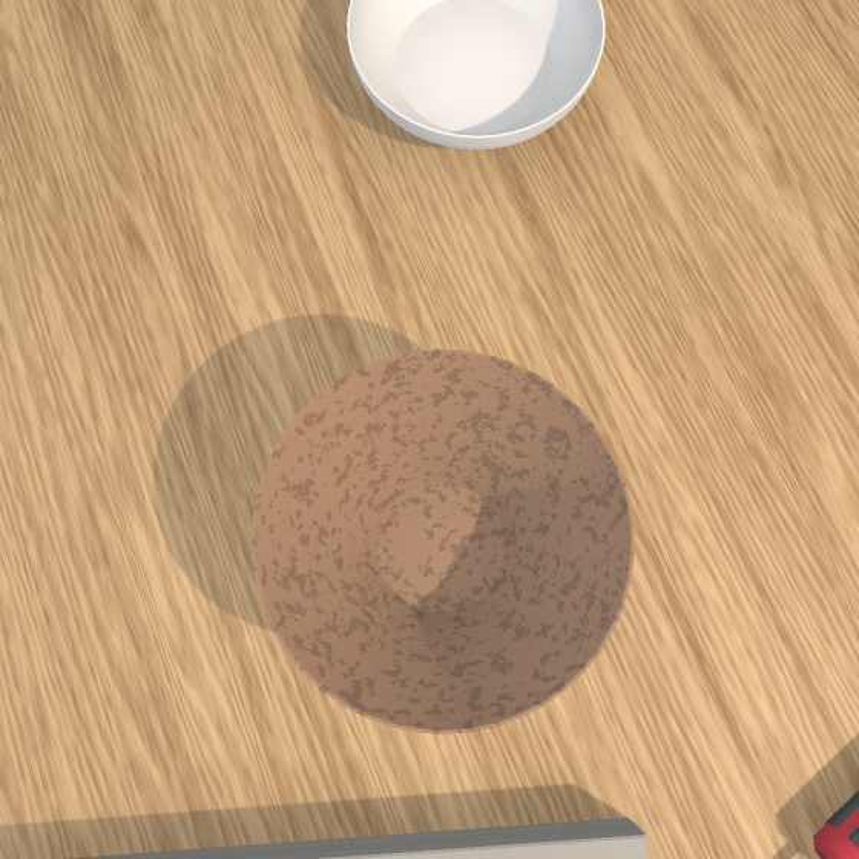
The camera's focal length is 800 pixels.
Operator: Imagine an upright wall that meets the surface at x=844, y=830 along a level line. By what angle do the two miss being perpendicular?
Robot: 52 deg.
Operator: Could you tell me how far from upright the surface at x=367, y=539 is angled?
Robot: 35 deg.
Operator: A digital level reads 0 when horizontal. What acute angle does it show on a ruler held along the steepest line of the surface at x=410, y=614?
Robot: 55 deg.
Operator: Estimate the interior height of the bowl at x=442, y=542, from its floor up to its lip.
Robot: 5.7 centimetres.
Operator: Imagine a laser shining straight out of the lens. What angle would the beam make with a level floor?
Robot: 76 deg.
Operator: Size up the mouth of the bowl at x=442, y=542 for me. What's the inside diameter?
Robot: 12.9 centimetres.
